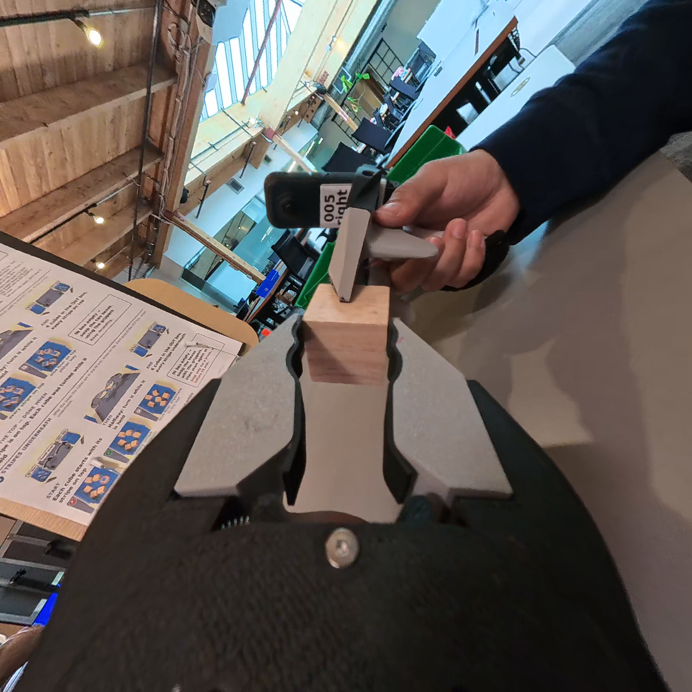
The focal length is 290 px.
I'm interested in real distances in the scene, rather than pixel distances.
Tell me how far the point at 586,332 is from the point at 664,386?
5.3 cm

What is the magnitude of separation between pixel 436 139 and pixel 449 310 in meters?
0.310

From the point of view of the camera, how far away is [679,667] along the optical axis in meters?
0.095

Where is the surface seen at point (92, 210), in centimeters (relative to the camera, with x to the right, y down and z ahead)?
(-389.4, -208.7, 446.6)

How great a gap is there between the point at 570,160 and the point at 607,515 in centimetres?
23.3

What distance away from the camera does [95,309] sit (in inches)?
17.15

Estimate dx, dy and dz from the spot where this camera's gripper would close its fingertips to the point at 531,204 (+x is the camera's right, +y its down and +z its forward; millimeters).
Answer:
(146, -96, 74)

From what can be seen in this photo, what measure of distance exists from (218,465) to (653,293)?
0.765 ft

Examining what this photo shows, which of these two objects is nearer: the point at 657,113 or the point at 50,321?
the point at 657,113

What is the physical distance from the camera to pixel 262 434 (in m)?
0.075

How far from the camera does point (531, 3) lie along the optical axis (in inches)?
152.98

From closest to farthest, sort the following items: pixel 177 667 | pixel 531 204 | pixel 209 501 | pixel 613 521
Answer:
pixel 177 667 < pixel 209 501 < pixel 613 521 < pixel 531 204

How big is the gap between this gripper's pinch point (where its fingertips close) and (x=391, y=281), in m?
0.096

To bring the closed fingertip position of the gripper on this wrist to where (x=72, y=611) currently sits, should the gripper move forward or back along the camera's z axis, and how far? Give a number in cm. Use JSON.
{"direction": "back", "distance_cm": 10.7}

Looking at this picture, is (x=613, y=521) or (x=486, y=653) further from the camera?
(x=613, y=521)

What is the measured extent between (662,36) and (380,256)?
0.811ft

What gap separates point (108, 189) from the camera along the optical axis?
4026 mm

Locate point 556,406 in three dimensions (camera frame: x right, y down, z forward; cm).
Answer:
(12.4, 3.6, 17.1)

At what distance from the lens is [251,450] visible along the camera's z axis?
71 millimetres

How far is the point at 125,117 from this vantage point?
3861 millimetres

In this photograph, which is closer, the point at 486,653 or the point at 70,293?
the point at 486,653

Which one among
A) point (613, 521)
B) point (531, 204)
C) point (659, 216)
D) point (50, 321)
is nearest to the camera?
point (613, 521)

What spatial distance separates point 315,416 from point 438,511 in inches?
14.68

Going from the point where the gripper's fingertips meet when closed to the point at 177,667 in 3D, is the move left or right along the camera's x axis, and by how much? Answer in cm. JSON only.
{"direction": "left", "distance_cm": 2.2}

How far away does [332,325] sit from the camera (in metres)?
0.129

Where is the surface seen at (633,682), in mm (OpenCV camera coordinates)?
(39, 46, 40)

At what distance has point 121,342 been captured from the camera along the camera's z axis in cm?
42.8
